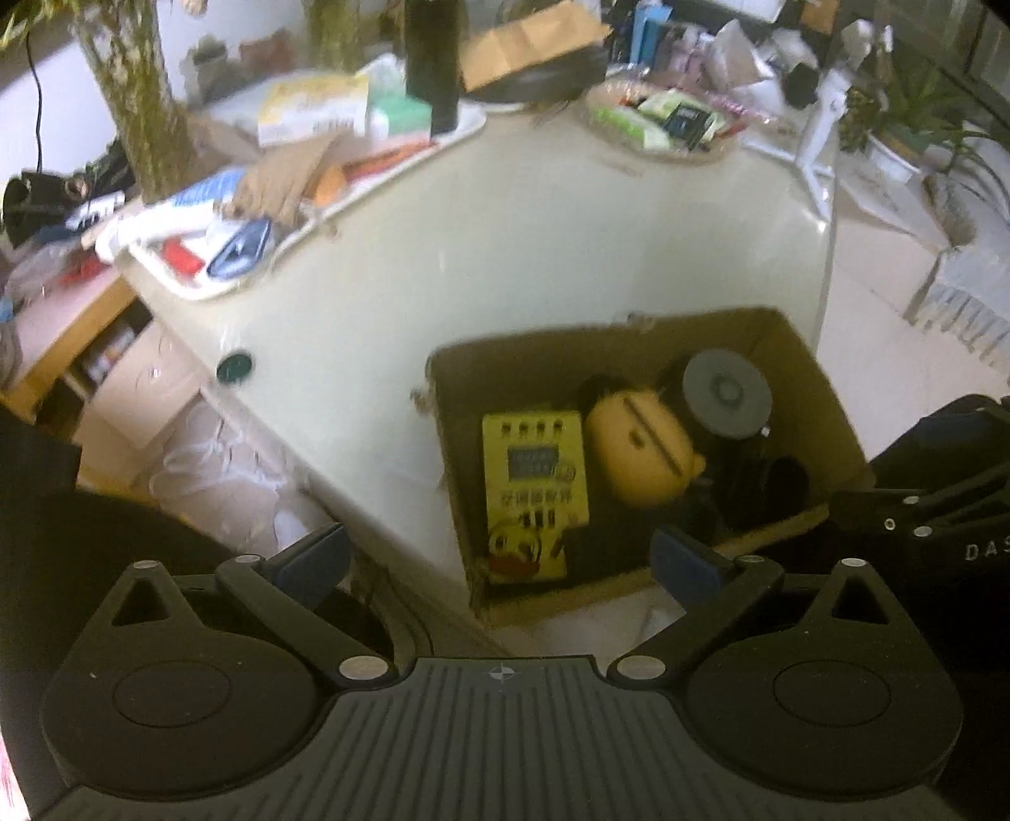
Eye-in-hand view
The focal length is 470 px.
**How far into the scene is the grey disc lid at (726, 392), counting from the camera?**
24.9 cm.

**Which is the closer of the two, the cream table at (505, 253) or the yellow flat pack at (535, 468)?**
The yellow flat pack.

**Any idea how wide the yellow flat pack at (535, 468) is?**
5.1 cm.

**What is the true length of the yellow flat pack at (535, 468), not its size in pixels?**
8.6 cm.

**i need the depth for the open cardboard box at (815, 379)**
24.5 cm.

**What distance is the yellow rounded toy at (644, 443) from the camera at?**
24.2 cm.

